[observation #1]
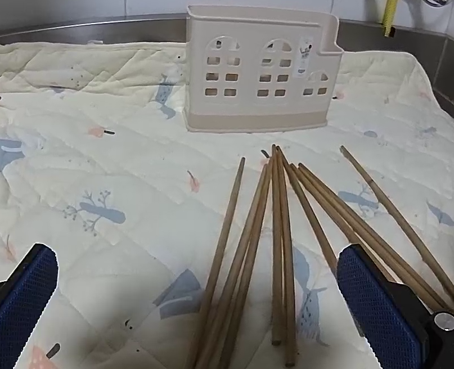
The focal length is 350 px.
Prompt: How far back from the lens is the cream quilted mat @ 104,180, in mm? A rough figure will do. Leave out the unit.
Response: 336

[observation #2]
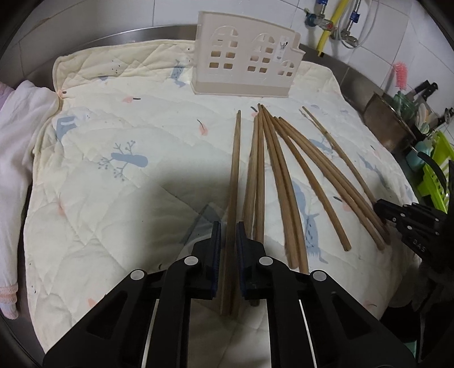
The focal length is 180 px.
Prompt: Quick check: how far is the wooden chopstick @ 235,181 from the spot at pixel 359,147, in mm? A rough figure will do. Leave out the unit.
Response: 273

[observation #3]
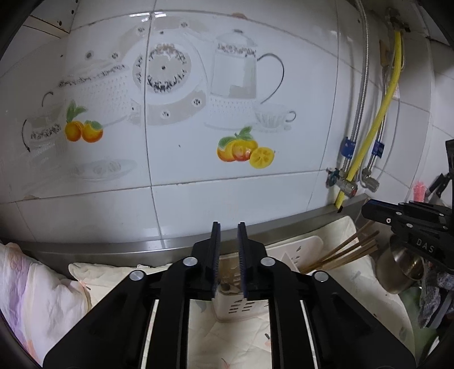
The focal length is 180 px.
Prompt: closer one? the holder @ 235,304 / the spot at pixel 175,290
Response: spot at pixel 175,290

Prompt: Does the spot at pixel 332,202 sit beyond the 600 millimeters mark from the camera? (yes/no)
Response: No

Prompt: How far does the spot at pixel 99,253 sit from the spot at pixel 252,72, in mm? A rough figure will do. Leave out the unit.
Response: 386

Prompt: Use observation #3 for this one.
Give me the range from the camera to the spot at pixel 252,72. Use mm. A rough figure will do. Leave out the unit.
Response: 208

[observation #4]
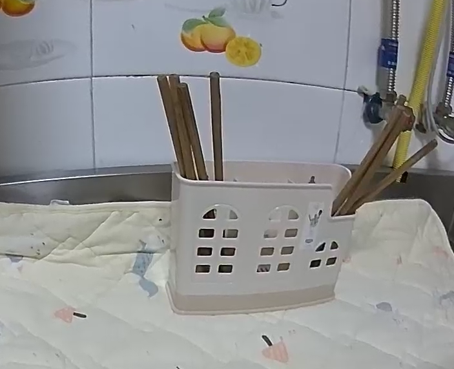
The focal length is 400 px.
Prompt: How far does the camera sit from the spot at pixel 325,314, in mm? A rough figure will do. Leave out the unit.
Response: 414

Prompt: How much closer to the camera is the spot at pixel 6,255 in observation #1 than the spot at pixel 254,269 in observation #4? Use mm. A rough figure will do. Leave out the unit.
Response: 140

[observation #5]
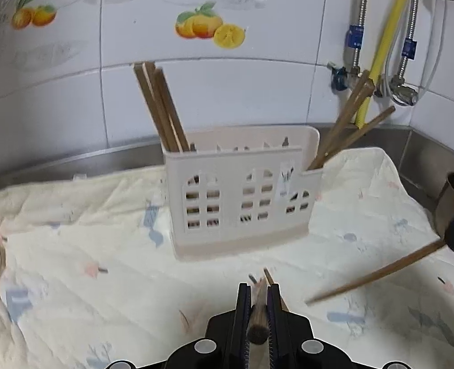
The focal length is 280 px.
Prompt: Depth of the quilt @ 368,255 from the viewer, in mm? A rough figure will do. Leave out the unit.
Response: 344

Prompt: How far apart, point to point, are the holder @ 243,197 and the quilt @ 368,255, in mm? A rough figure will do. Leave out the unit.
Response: 202

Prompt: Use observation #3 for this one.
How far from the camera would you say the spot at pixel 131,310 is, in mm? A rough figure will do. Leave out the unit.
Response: 43

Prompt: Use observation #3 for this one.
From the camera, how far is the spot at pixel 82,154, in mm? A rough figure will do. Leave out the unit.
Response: 179

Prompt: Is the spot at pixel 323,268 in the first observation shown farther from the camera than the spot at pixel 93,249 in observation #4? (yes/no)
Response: No

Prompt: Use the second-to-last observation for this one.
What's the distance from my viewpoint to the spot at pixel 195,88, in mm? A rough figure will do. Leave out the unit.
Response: 464

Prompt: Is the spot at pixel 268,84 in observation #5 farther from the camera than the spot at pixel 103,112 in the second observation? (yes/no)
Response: Yes

